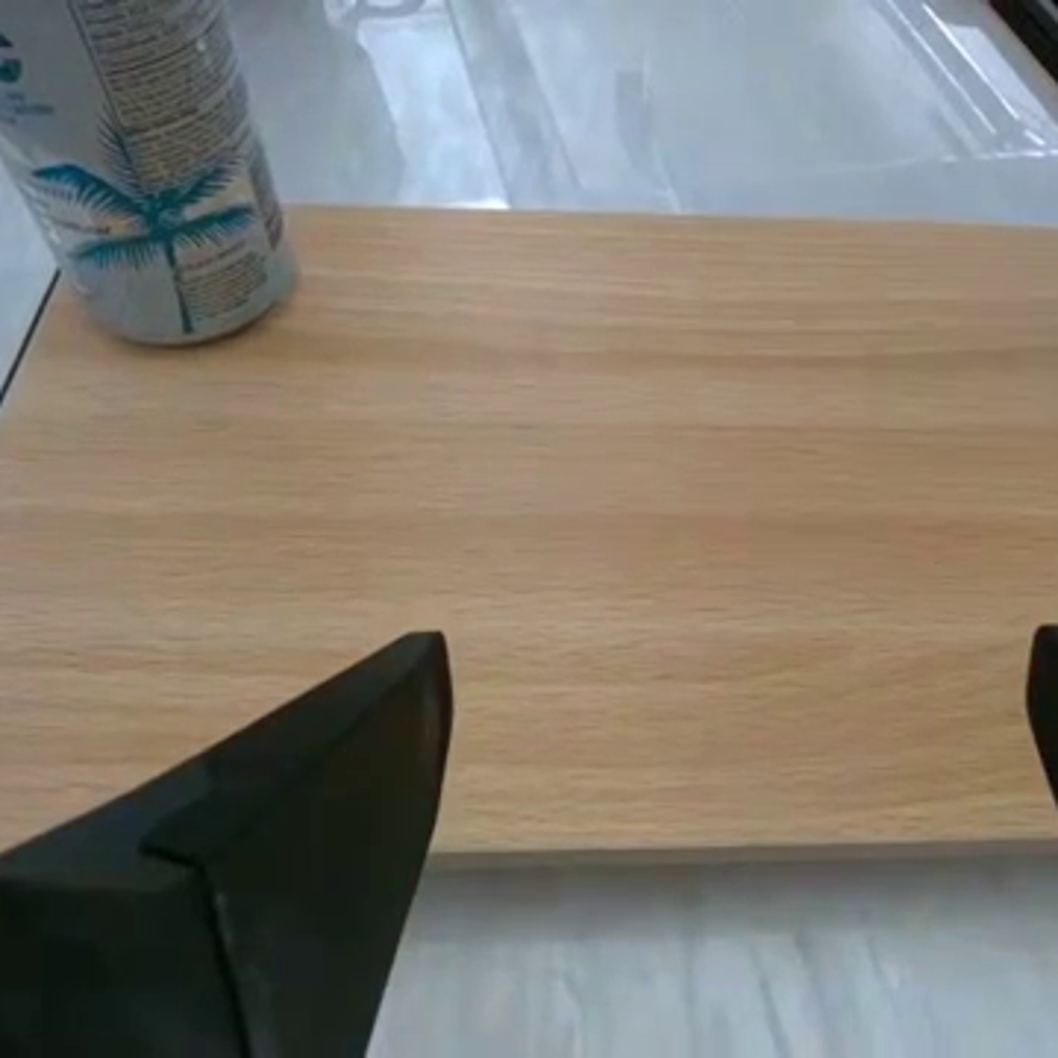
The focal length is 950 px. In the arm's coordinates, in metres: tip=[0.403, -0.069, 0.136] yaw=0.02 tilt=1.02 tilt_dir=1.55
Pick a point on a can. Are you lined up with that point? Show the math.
Can: pixel (101, 77)
Going straight down, the gripper lands at: (661, 981)
Offset right in the image ≈ -0.121 m
Offset up in the image ≈ 0.135 m
Image right, in the arm's axes = (cos(yaw), sin(yaw)) = (cos(0.02), sin(0.02)) = (1.000, 0.020)
Image up, in the arm's axes = (-sin(yaw), cos(yaw)) = (-0.020, 1.000)
Move = offset right · image right + offset up · image up = -0.121 · (1.000, 0.020) + 0.135 · (-0.020, 1.000) = (-0.124, 0.133) m
New position = tip + move = (0.403, -0.069) + (-0.124, 0.133) = (0.279, 0.064) m
Distance to move = √((-0.124)² + 0.133²) = 0.182 m
Lined up (within 0.02 m)? 0.182 ≥ 0.02, so no
